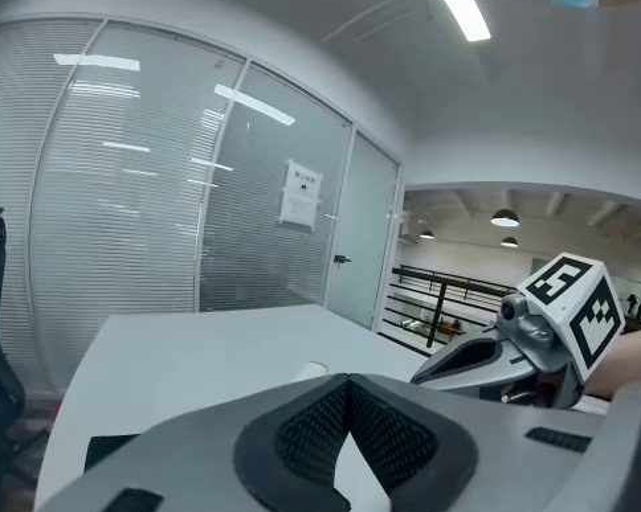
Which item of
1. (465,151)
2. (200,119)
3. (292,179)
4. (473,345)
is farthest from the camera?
(465,151)

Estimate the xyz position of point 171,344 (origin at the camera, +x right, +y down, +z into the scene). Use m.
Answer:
(-0.450, 0.247, 0.500)

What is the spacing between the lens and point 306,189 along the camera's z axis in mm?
1592

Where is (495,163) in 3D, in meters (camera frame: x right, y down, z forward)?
(1.865, -1.089, 1.618)

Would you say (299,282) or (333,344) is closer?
(333,344)

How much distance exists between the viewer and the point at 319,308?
107.5 centimetres

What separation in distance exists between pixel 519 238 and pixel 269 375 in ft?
20.822

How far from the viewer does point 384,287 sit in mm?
2378

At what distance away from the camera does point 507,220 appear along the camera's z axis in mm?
2551

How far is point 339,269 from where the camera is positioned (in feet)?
6.305

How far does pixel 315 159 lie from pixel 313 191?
0.271 meters

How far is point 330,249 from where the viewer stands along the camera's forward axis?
71.12 inches

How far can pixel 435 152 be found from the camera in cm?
220.4

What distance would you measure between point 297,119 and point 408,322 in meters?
2.851

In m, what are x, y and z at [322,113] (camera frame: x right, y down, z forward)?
(-0.015, -1.250, 1.582)

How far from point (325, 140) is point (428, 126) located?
1.780 m

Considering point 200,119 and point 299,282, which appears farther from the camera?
point 299,282

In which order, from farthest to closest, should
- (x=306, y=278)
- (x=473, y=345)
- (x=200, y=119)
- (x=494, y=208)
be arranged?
(x=494, y=208) > (x=306, y=278) > (x=200, y=119) > (x=473, y=345)

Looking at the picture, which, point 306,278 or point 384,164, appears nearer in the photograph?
point 306,278

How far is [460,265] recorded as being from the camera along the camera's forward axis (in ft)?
14.565

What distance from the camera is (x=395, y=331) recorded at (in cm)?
251.8

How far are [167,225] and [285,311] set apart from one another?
857 millimetres

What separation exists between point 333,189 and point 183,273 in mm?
1323
